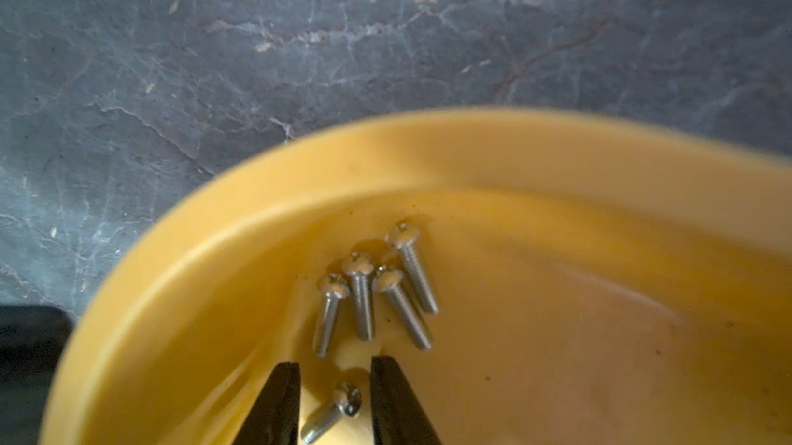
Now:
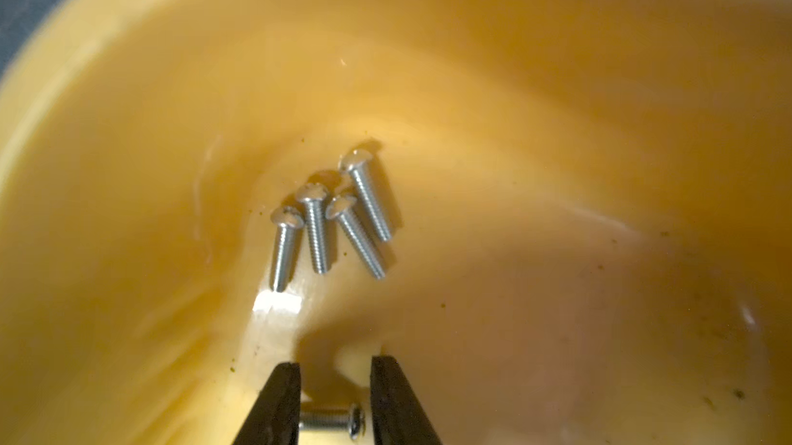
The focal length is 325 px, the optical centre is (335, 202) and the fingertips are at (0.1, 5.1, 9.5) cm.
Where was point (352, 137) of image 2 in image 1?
[400, 210]
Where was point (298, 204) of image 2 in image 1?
[345, 275]
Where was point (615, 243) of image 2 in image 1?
[674, 329]
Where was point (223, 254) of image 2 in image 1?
[270, 318]
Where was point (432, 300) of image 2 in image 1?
[478, 373]
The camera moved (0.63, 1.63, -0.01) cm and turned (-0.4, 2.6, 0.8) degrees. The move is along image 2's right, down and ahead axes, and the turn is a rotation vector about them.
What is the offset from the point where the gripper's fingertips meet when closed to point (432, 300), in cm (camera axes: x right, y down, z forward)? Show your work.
Same point in image 1: (478, 373)
Lens distortion: small
With the camera's turn undone = (478, 373) rotated by (0.4, -2.6, -0.8) degrees = (463, 365)
Disparity in y = 365 - 300 = 65 px
Pixels from centre = 365 - 202 = 163 px
Depth = (focal length × move down - pixels from centre × move ahead) / disparity = (325 × 1.63 - 163 × (-0.01)) / 65 = (529.75 - (-1.63)) / 65 = 531.38 / 65 = 8.2 cm
Right of the camera ≈ 2.5 cm
Down from the camera ≈ 2.3 cm
Offset = (right, down, depth) - fingertips = (2.5, 2.3, 8.2) - (0.1, 5.1, 9.5) = (2.4, -2.8, -1.3) cm
Between the fingers? no
